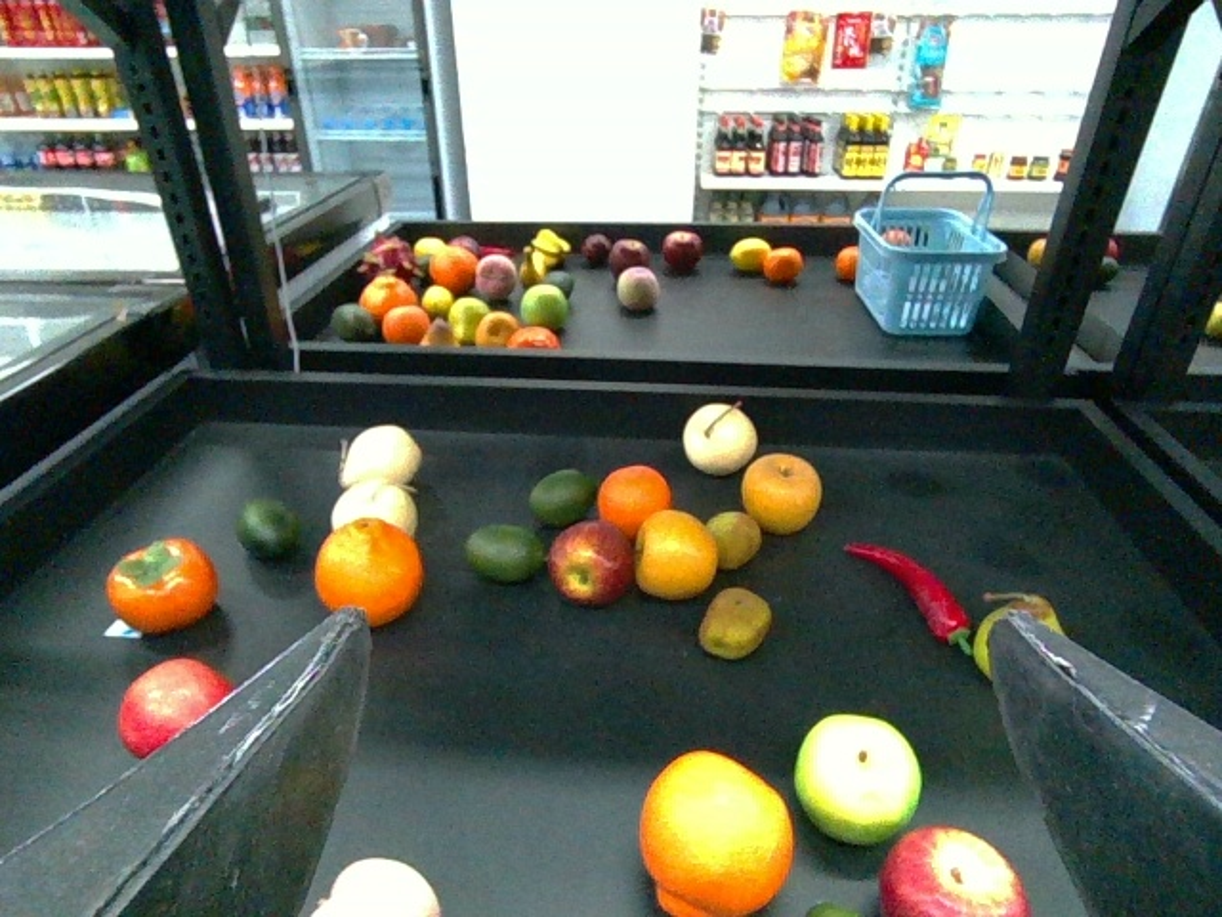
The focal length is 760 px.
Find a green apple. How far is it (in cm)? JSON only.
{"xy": [860, 774], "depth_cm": 50.2}
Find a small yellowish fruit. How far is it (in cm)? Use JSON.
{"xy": [730, 537], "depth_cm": 77.8}
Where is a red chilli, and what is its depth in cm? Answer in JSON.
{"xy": [913, 585], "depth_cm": 73.7}
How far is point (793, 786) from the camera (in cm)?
56.5
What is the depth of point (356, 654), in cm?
10.2
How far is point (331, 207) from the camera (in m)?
1.733
